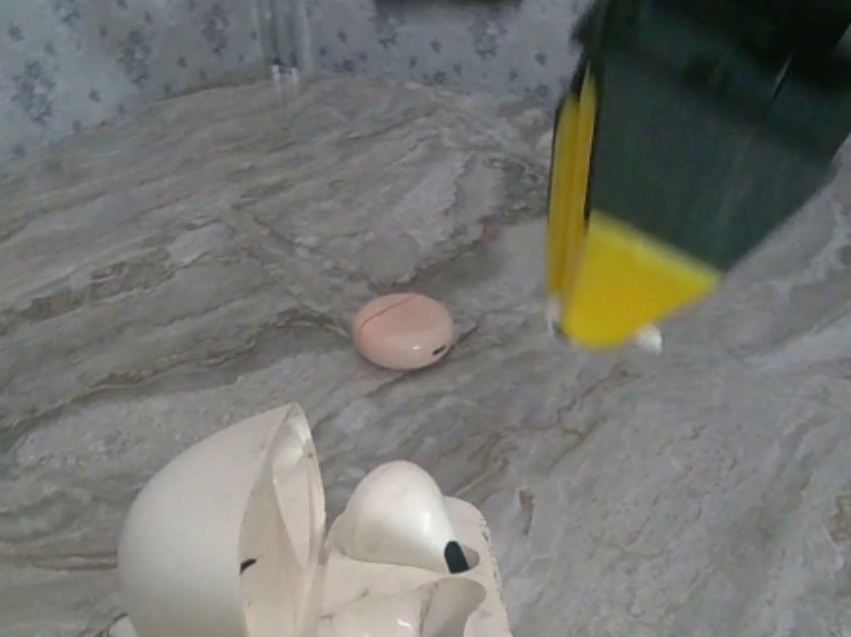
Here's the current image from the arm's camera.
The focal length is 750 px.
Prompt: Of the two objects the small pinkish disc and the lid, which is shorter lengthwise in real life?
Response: the lid

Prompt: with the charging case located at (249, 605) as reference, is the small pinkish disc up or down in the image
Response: up

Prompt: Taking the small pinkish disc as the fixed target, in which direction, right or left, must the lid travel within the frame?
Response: right

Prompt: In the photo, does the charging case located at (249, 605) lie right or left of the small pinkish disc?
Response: left

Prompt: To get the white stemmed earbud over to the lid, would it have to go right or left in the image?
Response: left

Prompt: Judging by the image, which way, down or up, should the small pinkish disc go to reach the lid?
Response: down

